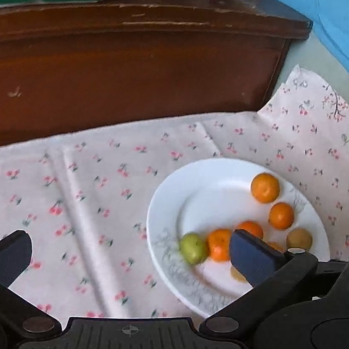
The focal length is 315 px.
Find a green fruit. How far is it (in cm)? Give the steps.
Location: (193, 247)
Endpoints: (181, 254), (206, 242)
Size in pixels = √((206 - 181)² + (254 - 242)²) = 28 px
Actual size ≈ 2.5 cm
Depth = focal length × actual size / size in pixels = 315 × 2.5 / 28 = 28.1 cm
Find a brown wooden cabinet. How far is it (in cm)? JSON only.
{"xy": [114, 69], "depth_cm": 34.6}
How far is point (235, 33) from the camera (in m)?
0.361
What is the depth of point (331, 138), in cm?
37.0
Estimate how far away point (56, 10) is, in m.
0.260
